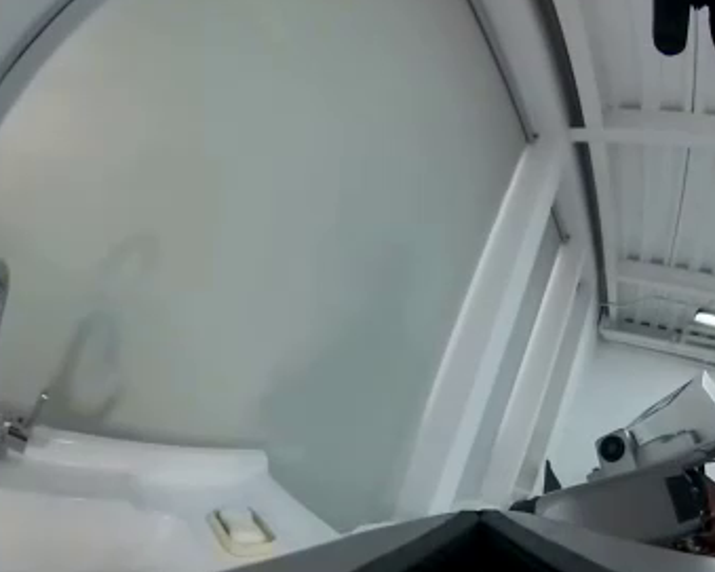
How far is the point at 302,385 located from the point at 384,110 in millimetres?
827

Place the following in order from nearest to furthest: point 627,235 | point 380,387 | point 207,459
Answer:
point 207,459 < point 380,387 < point 627,235

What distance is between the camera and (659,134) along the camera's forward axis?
46.30 inches

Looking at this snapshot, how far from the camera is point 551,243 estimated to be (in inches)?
84.43

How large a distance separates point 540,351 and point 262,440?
197.9 centimetres

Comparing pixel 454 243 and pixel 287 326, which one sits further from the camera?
pixel 454 243

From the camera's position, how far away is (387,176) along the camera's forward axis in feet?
3.303

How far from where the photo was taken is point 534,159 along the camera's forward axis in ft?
5.080

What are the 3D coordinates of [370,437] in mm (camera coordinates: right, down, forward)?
(21, 532, 1066)

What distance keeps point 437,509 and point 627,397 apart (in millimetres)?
2968

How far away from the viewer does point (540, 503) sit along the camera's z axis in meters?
0.088

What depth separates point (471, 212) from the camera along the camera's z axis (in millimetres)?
1348

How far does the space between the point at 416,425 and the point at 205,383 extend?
880 mm

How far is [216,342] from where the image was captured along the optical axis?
0.719 meters

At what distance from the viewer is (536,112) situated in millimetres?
1484

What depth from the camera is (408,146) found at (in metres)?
1.042

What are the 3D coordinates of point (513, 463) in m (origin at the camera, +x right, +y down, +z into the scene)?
(1.020, 1.223, 1.778)

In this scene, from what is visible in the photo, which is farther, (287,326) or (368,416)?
(368,416)

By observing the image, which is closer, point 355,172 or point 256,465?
point 256,465

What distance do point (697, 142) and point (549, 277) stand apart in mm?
1404

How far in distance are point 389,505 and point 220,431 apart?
33.70 inches

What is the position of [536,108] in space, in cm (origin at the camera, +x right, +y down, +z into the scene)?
(85.8, -99.7, 146.2)

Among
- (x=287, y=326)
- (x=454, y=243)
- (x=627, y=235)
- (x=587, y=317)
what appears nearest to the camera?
(x=287, y=326)
